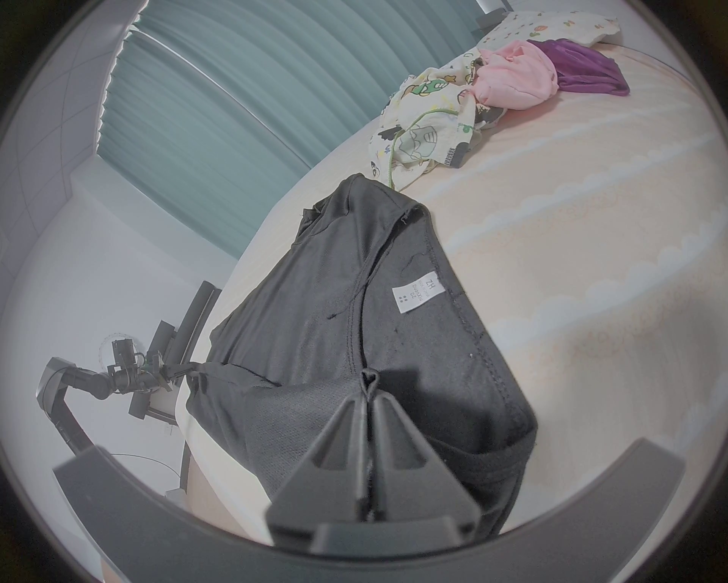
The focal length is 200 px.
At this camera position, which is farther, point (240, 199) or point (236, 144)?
point (240, 199)

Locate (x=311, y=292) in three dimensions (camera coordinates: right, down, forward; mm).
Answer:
(-58, 1, 215)

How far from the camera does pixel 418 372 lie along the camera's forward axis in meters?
0.102

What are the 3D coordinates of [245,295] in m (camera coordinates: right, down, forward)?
(-0.307, 0.012, 0.463)

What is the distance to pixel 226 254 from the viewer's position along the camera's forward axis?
2.171 meters

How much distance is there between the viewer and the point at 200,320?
1.710 meters

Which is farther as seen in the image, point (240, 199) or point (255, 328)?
point (240, 199)

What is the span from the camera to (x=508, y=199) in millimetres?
118

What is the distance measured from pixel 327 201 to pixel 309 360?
0.319 metres

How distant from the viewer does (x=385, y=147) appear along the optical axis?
0.212m

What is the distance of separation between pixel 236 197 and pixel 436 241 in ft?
6.992

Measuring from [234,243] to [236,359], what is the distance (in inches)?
93.75

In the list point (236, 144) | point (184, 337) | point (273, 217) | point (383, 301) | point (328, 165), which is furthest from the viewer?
point (184, 337)

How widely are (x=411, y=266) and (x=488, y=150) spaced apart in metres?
0.158

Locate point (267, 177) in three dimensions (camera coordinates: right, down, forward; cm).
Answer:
(-83.4, -98.6, 145.9)

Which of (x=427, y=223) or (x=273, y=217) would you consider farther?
(x=273, y=217)

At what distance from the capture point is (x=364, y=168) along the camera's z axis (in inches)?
13.95

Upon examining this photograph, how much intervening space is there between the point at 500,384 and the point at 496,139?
0.241 m

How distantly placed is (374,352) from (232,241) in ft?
8.504

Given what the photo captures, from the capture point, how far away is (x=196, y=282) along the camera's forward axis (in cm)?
180.3

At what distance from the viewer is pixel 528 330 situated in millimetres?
77

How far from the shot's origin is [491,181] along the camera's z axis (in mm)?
136

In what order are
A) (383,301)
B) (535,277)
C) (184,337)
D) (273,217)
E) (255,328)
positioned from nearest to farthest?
(535,277) < (383,301) < (255,328) < (273,217) < (184,337)
